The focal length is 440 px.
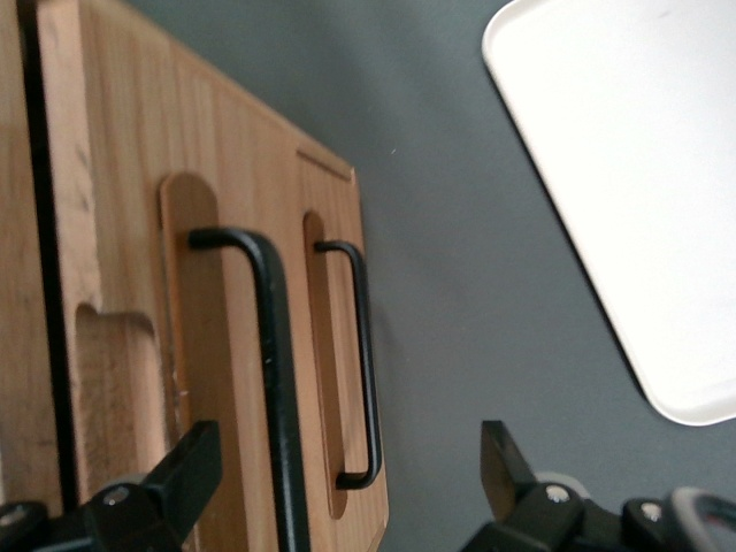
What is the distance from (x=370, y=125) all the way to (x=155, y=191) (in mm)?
288

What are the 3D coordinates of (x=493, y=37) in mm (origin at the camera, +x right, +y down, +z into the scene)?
(105, -208, 382)

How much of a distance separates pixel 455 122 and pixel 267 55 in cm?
20.3

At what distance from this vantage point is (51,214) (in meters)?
0.14

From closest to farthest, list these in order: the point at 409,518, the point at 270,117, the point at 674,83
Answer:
the point at 270,117 → the point at 674,83 → the point at 409,518

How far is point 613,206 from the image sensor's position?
364mm

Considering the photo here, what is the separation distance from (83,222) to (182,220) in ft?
0.13

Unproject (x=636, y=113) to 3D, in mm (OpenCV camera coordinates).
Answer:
(214, -133, 356)

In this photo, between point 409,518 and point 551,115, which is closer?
point 551,115

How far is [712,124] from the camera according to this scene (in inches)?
13.51

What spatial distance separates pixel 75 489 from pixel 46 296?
5.9 centimetres

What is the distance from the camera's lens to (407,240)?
1.357 ft

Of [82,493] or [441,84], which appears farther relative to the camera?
[441,84]

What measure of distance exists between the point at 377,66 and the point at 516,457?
0.39 meters

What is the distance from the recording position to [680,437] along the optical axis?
360 millimetres

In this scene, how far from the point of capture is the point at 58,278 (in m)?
0.14

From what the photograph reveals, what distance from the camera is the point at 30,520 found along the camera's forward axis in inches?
3.53

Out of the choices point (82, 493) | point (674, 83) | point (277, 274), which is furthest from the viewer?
point (674, 83)

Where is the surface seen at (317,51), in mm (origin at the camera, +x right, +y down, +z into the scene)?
(-53, -219, 427)

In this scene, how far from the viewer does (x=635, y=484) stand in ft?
1.22

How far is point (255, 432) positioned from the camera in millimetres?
200

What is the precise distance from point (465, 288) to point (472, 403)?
4.17 inches

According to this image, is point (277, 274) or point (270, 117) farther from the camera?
point (270, 117)
